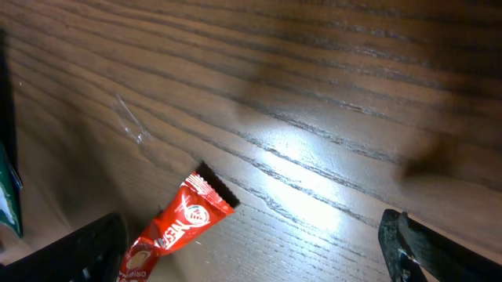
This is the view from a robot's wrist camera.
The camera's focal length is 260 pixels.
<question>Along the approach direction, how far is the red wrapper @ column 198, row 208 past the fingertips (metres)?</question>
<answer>about 0.050 m</answer>
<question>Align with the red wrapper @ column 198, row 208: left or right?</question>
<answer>left</answer>
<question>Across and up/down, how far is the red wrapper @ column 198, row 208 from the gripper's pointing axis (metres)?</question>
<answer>left by 0.031 m and down by 0.031 m</answer>
